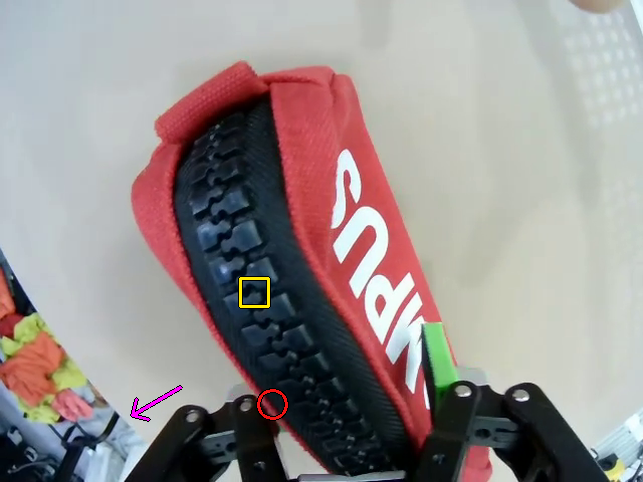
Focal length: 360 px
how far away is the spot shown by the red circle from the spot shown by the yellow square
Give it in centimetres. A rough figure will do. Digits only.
3
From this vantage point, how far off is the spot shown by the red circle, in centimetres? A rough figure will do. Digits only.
8
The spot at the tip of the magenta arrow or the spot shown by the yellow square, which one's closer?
spot shown by the yellow square
